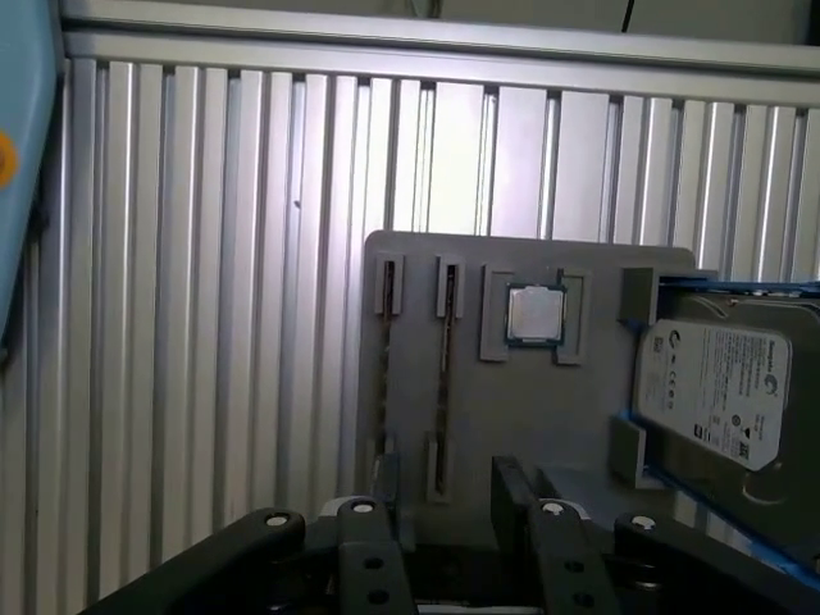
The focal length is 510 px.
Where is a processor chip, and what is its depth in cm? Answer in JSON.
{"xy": [533, 306], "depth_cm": 30.0}
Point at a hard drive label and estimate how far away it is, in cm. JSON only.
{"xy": [713, 383], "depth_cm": 23.7}
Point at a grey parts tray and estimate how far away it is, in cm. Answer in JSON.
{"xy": [540, 404], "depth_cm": 31.4}
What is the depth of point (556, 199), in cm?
31.4
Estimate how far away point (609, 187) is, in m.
0.317
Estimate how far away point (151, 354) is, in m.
0.319
